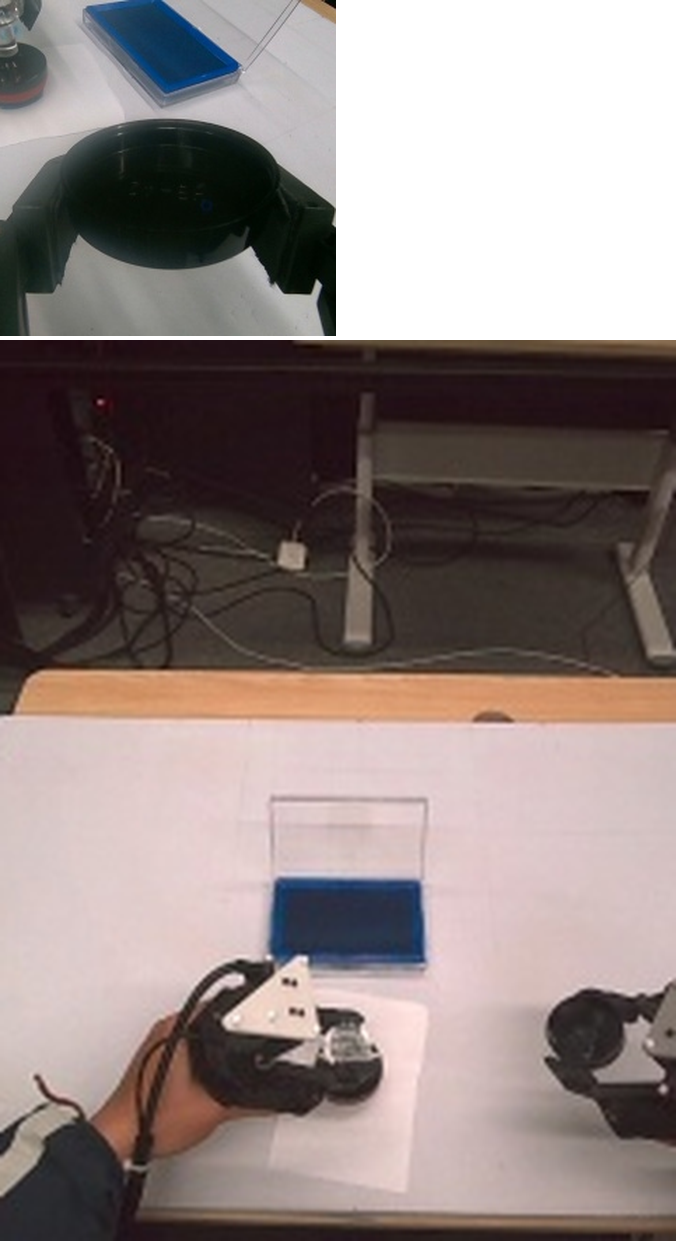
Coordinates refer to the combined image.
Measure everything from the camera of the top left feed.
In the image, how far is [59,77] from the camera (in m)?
0.24

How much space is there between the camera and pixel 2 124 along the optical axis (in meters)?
0.20

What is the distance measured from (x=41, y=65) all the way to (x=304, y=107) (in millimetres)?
229

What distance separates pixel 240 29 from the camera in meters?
0.35

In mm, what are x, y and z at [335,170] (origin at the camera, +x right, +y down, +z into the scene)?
(127, 2, 248)

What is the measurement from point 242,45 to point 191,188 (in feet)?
0.87

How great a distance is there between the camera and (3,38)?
7.09 inches

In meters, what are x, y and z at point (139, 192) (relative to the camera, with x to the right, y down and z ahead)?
(-0.011, 0.010, 0.118)

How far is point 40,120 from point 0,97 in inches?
1.18

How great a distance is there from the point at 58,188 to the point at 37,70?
0.498ft

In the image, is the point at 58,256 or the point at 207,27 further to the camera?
the point at 207,27

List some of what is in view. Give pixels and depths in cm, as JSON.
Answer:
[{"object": "shallow round black cap", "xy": [171, 189], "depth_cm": 12.0}]

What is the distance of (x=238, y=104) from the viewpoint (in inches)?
10.66

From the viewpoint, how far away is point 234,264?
0.18 metres

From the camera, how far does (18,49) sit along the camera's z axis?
196 mm

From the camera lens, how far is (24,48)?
201 millimetres

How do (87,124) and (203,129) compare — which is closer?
(203,129)

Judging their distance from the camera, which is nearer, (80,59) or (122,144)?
(122,144)
